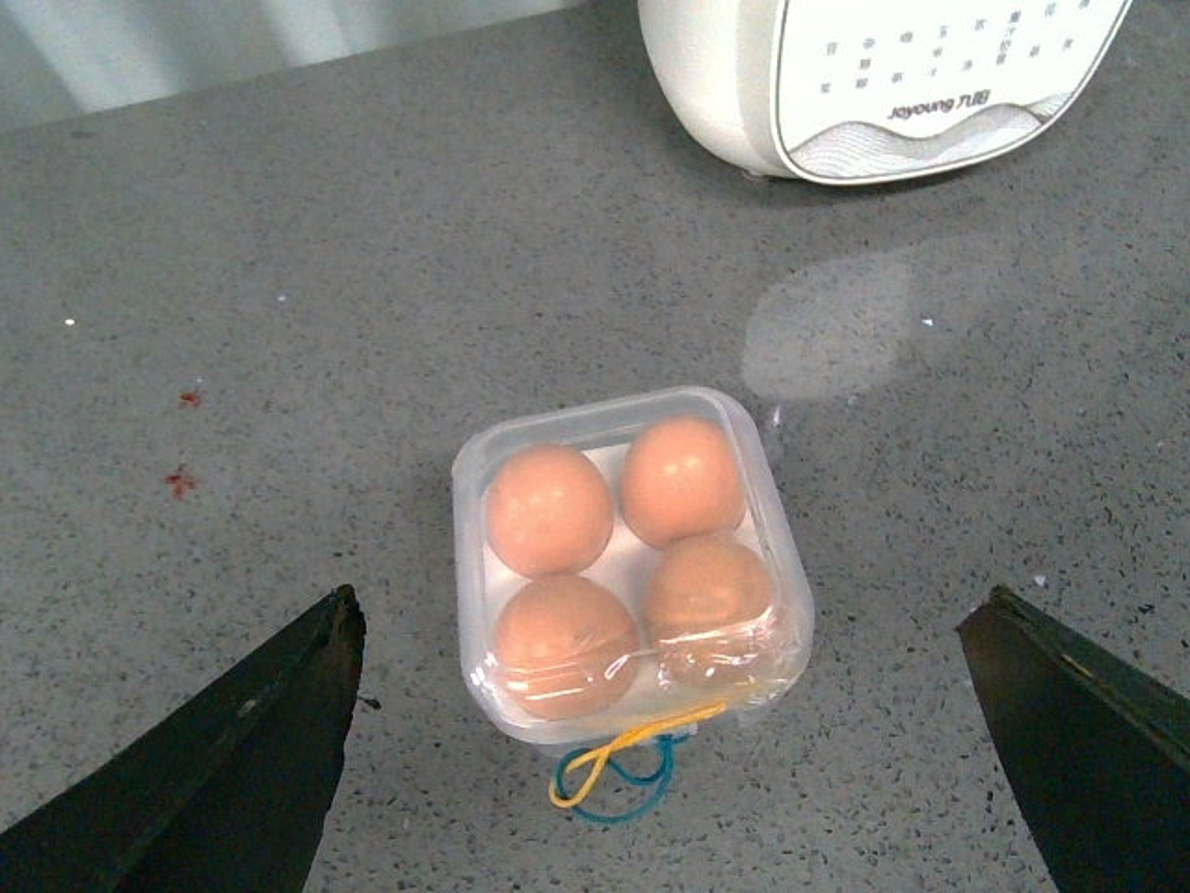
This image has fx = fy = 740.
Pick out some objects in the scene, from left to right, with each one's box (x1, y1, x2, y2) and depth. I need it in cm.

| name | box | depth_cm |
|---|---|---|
| clear plastic container | [452, 387, 814, 753] | 20.3 |
| orange ball | [487, 445, 614, 577] | 22.2 |
| orange ball | [493, 575, 640, 720] | 19.7 |
| yellow rubber band | [549, 700, 729, 809] | 20.1 |
| blue rubber band | [554, 735, 688, 826] | 20.9 |
| orange ball | [621, 417, 746, 549] | 22.3 |
| white appliance | [640, 0, 1130, 184] | 31.0 |
| orange ball | [643, 534, 775, 685] | 20.2 |

